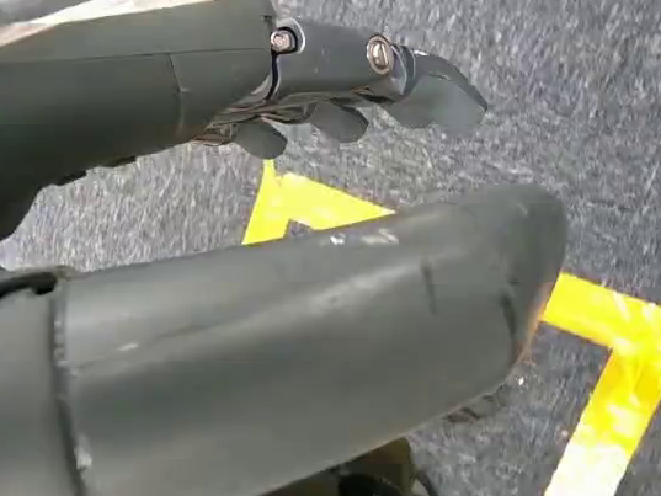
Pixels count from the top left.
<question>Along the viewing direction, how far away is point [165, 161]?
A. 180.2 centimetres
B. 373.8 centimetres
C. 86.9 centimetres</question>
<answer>C</answer>
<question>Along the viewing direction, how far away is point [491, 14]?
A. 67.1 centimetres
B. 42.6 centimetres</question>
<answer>A</answer>
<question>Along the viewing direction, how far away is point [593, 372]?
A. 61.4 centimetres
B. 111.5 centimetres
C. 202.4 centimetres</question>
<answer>A</answer>
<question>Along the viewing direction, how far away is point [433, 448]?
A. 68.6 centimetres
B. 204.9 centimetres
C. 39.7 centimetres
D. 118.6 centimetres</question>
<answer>A</answer>
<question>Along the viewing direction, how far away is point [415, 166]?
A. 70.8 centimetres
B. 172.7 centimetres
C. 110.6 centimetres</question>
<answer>A</answer>
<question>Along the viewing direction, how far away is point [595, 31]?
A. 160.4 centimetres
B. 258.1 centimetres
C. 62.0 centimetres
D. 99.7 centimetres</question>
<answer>C</answer>
